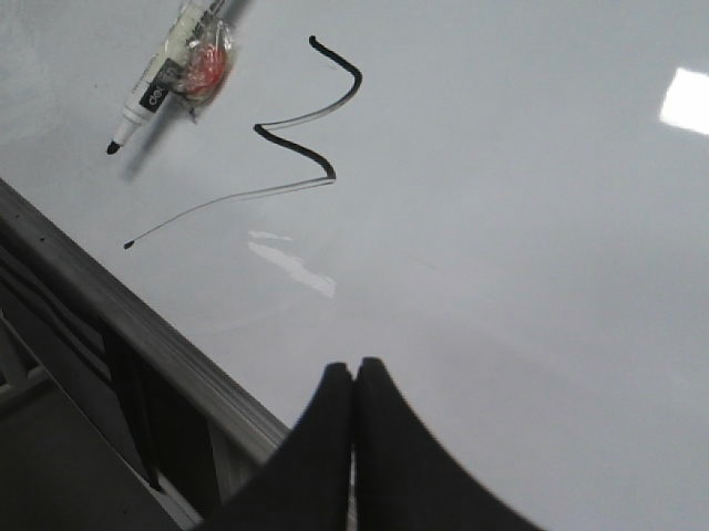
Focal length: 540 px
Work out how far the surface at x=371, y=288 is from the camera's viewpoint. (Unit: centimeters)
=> 23.9 cm
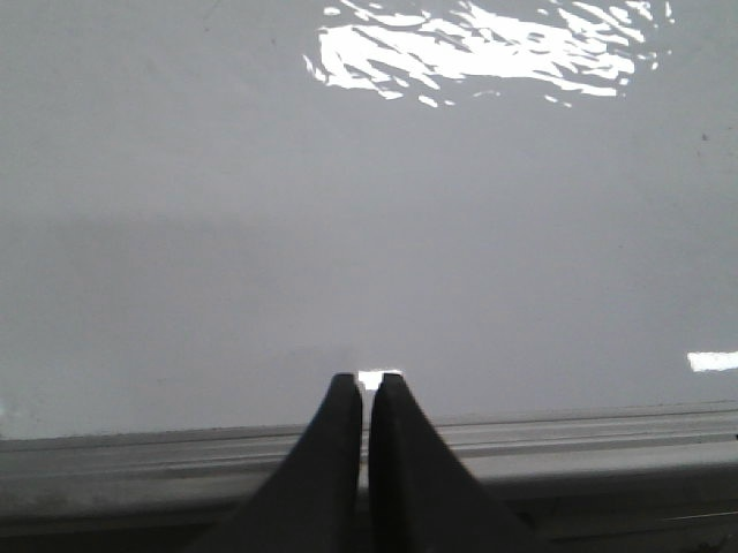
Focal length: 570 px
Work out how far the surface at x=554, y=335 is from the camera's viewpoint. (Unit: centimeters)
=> 17.0 cm
